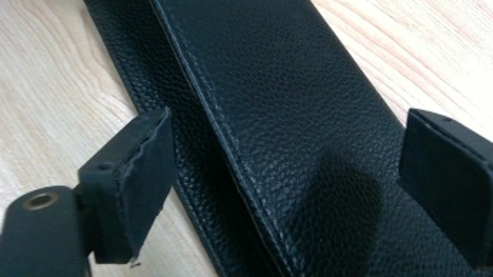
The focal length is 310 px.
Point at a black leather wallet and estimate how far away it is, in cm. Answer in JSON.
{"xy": [229, 52], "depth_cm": 10.0}
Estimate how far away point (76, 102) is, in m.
0.130
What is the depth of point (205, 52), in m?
0.097
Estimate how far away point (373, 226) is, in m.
0.090
